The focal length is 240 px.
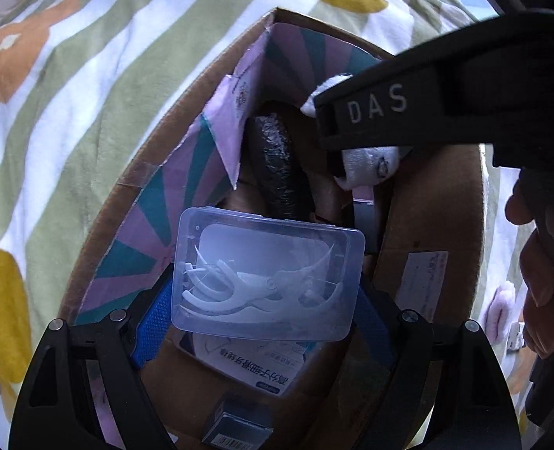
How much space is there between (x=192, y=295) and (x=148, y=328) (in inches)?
0.89

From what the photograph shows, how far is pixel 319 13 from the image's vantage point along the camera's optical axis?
7.82 inches

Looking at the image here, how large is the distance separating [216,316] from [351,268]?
2.22 inches

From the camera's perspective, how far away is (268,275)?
0.293 feet

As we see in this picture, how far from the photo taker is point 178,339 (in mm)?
162

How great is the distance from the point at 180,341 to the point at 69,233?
133mm

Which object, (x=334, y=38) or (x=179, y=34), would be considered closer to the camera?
(x=334, y=38)

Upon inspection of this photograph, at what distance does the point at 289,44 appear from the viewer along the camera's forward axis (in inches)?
5.31

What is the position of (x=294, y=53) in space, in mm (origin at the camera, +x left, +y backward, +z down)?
(-15, -142, -124)

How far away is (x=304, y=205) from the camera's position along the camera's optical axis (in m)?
0.173

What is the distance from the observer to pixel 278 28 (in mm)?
123

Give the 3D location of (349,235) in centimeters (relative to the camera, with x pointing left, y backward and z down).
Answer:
(-2.9, -9.4, 0.4)

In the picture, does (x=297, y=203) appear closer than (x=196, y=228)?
No

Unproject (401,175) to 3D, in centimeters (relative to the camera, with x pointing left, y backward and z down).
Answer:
(-11.3, -19.3, -4.4)

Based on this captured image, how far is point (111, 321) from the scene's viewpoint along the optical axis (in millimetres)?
63

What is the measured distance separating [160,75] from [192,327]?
21.0 centimetres

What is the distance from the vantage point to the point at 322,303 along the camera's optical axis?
3.56 inches

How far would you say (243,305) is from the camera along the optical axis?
8.7cm

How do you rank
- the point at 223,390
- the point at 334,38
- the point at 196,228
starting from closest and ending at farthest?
the point at 196,228 → the point at 334,38 → the point at 223,390

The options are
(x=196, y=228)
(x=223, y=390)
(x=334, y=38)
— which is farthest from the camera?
(x=223, y=390)

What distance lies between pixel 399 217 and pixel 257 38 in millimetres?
171

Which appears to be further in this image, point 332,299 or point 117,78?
point 117,78
